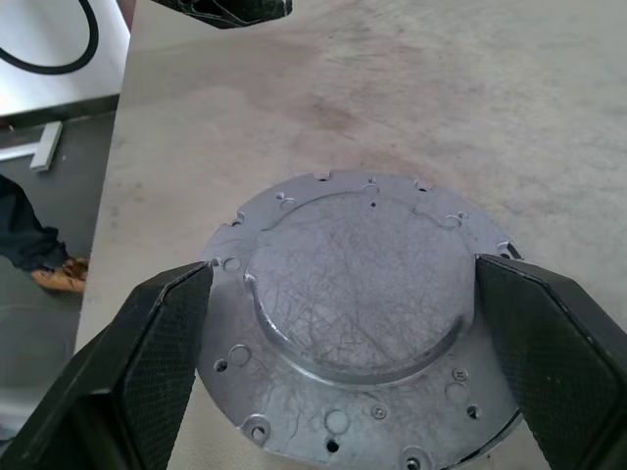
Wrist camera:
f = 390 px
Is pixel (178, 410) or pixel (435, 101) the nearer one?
pixel (178, 410)
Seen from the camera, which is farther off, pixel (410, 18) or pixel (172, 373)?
pixel (410, 18)
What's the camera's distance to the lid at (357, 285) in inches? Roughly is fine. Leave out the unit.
4
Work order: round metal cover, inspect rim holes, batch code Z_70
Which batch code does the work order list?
Z_70
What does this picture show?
A round grey metal part with holes around its rim lies on a worn, pale tabletop between two black gripper fingers, with a person's leg and brown shoe visible at the left.
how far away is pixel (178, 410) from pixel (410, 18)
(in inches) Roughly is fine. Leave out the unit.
11
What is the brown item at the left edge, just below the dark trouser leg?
A shoe
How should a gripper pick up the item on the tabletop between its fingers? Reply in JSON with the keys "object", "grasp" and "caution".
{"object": "round grey metal part", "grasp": "close the two fingers on opposite sides of the outer rim", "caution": "center it between the fingers and lift it level so it does not tip or slip"}
